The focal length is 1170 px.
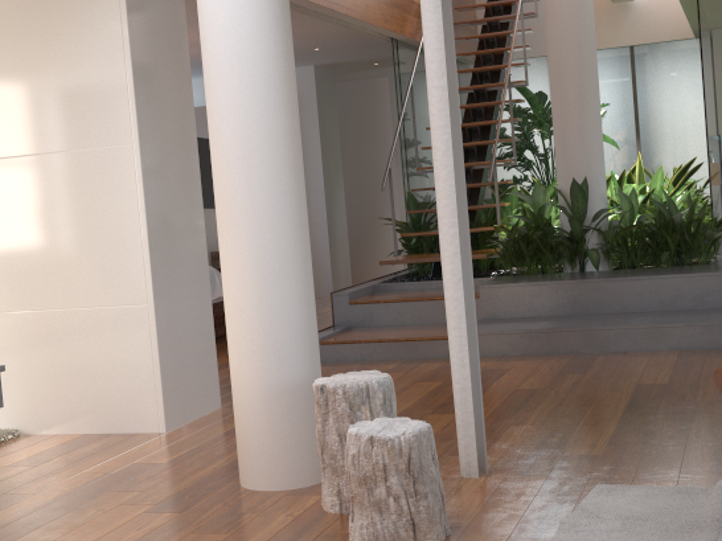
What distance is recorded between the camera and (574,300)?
7313mm

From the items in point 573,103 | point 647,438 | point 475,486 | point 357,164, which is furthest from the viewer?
point 357,164

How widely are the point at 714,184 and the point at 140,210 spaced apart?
537cm

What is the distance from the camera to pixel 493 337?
22.6 ft

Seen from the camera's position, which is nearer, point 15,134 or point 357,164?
point 15,134

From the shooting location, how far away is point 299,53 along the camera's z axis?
10.7m

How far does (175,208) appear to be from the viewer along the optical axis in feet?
18.3

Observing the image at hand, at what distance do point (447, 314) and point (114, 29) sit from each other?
7.32ft

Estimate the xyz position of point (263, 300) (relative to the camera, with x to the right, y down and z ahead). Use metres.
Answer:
(-0.34, 0.11, 4.08)

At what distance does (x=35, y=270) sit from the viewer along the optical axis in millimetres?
5508

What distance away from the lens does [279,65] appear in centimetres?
408

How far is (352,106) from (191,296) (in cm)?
761

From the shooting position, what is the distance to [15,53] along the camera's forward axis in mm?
5437

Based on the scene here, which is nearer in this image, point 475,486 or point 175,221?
point 475,486

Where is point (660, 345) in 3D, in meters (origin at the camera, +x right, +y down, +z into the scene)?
(1.67, 0.42, 6.59)

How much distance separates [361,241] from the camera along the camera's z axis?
516 inches

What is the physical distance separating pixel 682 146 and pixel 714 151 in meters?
2.14

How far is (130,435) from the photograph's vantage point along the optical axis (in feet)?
17.6

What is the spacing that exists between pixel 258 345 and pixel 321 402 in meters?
0.42

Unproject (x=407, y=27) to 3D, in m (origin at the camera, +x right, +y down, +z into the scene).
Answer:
(0.39, -2.01, 9.69)

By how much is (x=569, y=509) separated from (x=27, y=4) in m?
3.44

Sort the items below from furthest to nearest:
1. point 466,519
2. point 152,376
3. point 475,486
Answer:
point 152,376 > point 475,486 > point 466,519

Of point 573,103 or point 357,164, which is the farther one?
point 357,164
